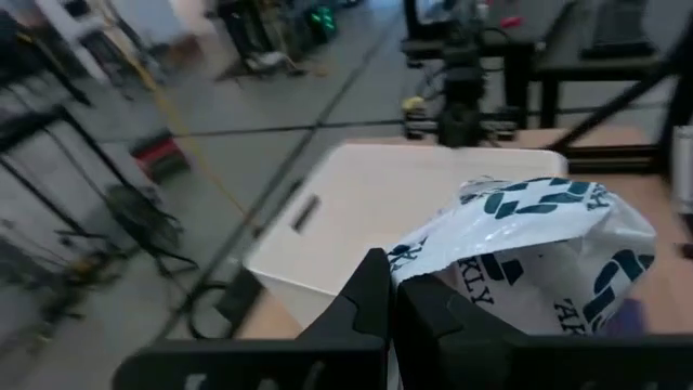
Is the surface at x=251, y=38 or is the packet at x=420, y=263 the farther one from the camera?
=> surface at x=251, y=38
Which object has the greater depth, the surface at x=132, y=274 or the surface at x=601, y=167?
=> surface at x=132, y=274
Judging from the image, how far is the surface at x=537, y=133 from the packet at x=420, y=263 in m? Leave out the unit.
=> 0.98
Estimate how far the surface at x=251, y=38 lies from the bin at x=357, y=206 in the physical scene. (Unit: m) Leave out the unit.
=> 4.19
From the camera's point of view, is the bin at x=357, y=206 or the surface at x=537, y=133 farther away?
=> surface at x=537, y=133
